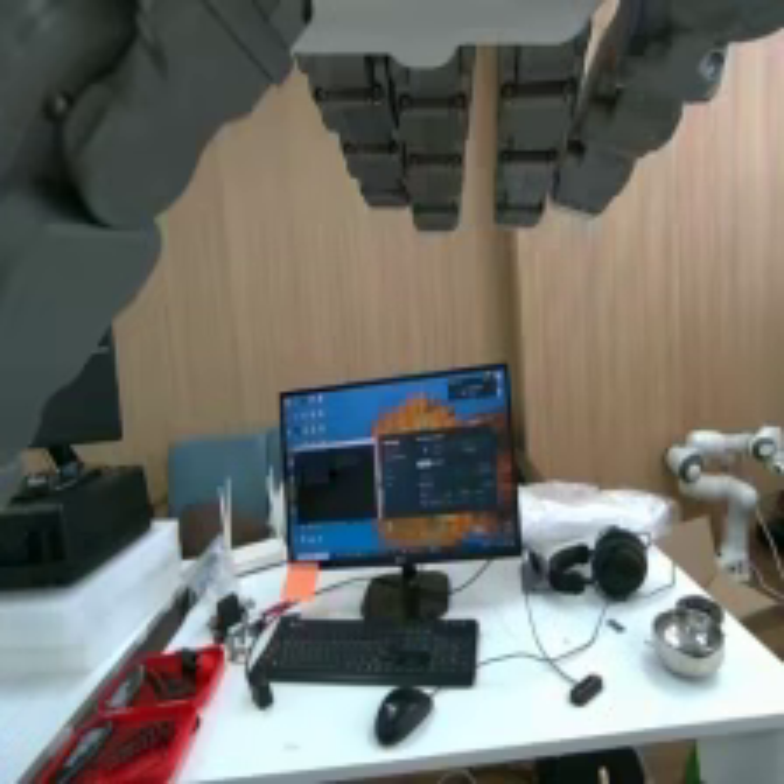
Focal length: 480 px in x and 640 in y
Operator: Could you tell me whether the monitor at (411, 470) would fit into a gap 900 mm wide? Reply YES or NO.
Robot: YES
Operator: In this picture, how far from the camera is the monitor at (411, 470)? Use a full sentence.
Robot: The monitor at (411, 470) has a depth from the camera of 1.099 m.
